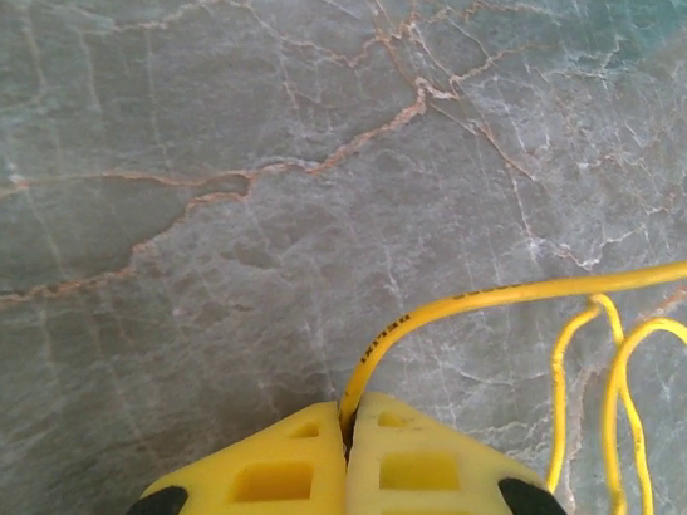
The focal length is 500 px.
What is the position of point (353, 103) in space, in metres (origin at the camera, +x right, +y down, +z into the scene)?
(0.002, -0.035, 0.110)

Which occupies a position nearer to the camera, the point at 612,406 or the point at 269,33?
the point at 269,33

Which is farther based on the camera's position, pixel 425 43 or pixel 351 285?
pixel 425 43

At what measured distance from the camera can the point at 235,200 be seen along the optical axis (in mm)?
93

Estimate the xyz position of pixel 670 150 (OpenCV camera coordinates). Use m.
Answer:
(0.128, -0.042, 0.189)

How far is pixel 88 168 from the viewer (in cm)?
8.0

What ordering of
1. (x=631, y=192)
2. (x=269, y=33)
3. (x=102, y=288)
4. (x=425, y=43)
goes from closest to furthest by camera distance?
(x=102, y=288)
(x=269, y=33)
(x=425, y=43)
(x=631, y=192)

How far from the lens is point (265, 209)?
96 mm

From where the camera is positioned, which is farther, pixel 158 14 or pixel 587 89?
pixel 587 89

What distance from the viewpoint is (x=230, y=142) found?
9.4cm

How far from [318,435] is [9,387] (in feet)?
0.149

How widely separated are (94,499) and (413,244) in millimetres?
77

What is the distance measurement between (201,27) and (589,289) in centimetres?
12.8

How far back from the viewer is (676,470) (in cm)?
16.2

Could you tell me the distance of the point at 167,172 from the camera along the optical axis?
0.087 metres

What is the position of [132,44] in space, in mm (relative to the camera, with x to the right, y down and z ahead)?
(-37, -38, 86)

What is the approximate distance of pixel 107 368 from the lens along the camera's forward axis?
78 millimetres

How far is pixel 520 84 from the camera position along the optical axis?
143mm

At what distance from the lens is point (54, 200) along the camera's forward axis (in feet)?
0.253

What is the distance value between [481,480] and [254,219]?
0.192 feet

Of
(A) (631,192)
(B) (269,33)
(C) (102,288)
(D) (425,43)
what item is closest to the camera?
(C) (102,288)

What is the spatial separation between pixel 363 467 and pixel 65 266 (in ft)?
0.177

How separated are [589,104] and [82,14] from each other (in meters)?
0.150
